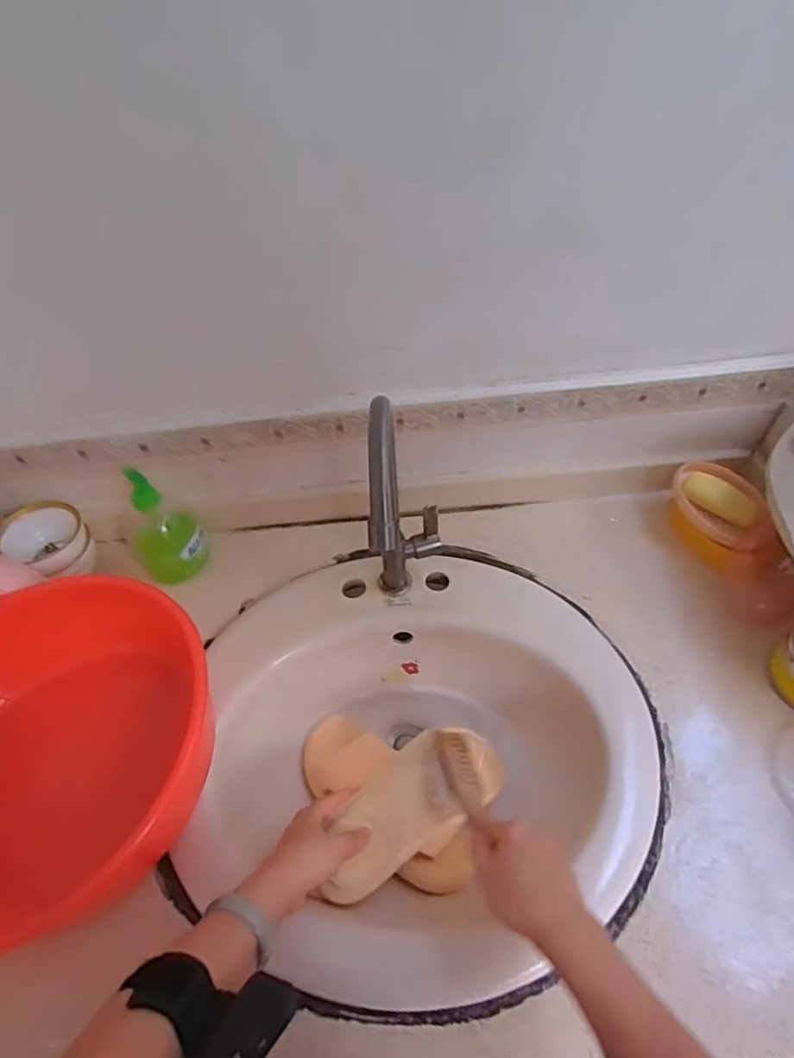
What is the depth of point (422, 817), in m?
0.53
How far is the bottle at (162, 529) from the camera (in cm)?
68.8
